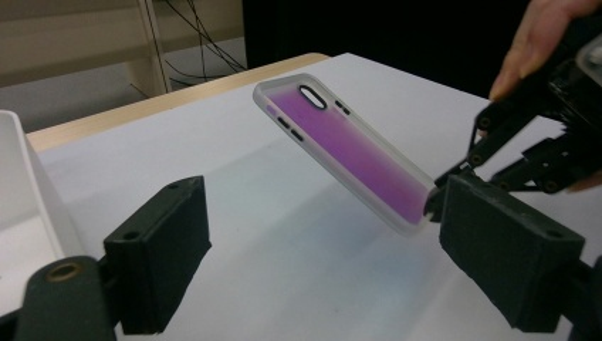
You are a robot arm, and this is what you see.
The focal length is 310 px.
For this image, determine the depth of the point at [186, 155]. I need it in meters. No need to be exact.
0.36 m, roughly.
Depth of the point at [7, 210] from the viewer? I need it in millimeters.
Roughly 262 mm from the viewpoint.
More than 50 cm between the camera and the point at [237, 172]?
no
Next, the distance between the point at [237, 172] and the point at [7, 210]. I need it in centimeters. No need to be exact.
It's about 20 cm.
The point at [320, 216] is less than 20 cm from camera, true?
no
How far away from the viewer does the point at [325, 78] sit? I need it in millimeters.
Around 547 mm.
